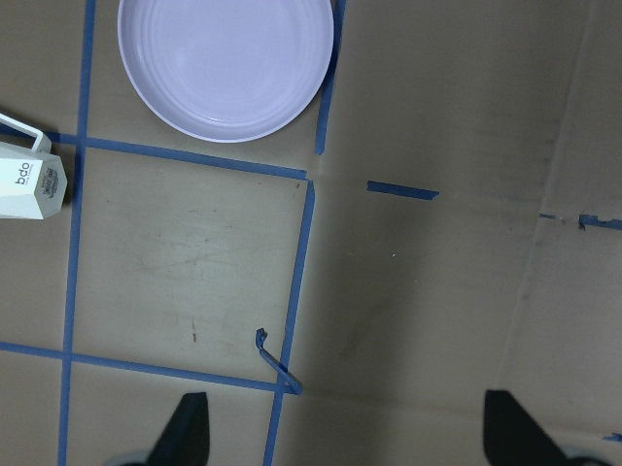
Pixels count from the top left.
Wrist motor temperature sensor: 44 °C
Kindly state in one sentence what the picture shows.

The picture shows a pale plate and a white object with lettering on a flat surface marked with blue tape.

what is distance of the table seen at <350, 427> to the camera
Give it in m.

0.514

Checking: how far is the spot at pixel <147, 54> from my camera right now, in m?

0.431

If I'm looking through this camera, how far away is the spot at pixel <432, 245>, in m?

0.473

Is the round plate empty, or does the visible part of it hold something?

The visible part of the plate is empty.

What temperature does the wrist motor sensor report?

44 °C

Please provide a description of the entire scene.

The photograph looks down on a flat, greyish-brown surface marked with strips of blue tape, some of which form a grid. A pale, round plate lies near the top, and a white object bearing dark lettering is partly visible at the left edge. Dark, blurred shapes, likely parts of the gripper, intrude at the bottom.

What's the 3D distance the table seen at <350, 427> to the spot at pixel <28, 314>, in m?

0.380

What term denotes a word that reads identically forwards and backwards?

A palindrome

